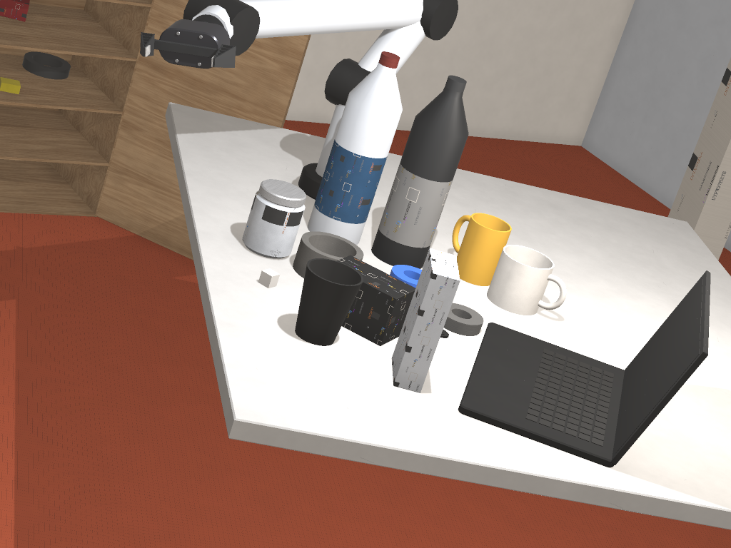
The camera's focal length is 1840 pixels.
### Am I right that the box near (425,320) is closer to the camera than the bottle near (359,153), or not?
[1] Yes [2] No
1

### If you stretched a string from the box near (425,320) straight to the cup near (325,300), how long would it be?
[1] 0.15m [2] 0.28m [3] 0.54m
1

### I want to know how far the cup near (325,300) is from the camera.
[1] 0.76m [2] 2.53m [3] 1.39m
2

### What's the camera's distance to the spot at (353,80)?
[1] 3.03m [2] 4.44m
1

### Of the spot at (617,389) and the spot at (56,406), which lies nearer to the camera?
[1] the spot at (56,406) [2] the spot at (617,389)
2

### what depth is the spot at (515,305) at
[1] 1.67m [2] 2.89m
2

